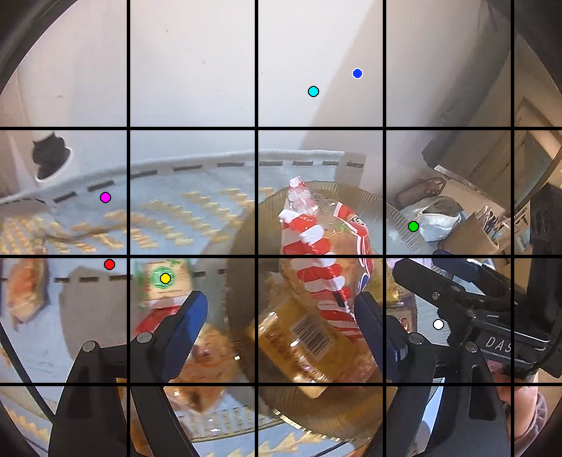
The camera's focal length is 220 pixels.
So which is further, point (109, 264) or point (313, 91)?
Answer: point (313, 91)
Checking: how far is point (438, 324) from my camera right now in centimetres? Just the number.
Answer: 19.6
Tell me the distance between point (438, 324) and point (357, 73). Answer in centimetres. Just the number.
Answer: 31.1
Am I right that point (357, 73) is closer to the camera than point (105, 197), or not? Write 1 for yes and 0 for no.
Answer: 0
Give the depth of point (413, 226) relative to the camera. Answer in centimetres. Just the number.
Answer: 25.3
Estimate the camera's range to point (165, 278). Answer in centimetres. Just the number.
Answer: 17.4
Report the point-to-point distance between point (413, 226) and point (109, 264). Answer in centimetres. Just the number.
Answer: 36.6
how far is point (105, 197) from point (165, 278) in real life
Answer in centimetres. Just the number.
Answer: 9.2
